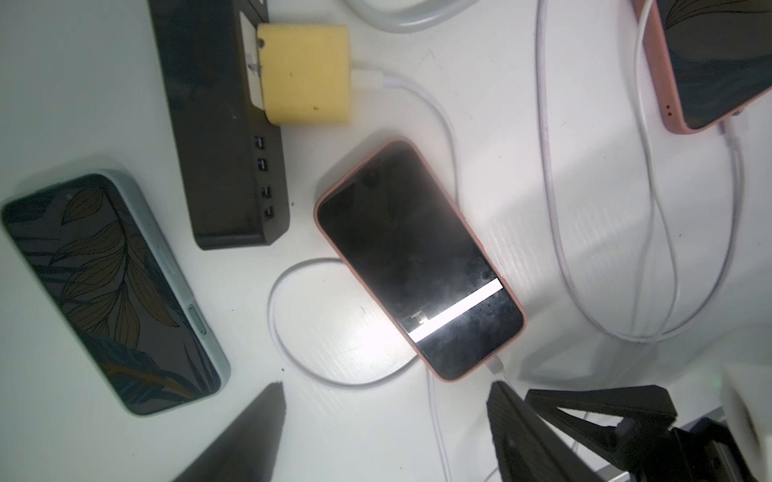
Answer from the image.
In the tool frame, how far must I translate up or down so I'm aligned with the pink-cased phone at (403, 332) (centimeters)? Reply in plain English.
You'd move 4.6cm down.
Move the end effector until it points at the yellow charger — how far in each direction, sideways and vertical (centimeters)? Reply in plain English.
Shift 3.8cm left and 10.3cm up.
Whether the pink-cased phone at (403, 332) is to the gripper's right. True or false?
true
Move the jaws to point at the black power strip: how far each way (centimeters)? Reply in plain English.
The move is 6.5cm left and 7.1cm up.
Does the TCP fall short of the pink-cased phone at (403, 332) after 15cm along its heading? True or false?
false
